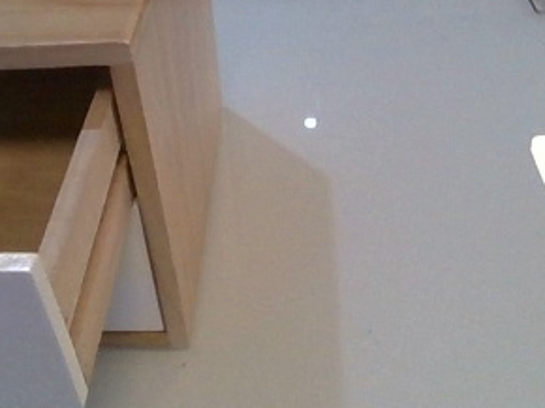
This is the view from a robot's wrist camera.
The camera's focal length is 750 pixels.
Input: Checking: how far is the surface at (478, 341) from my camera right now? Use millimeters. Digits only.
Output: 469
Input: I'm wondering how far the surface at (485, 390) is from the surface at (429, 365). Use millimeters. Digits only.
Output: 34
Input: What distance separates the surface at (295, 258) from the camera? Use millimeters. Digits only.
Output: 520
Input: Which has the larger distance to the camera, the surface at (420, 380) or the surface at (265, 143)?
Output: surface at (265, 143)
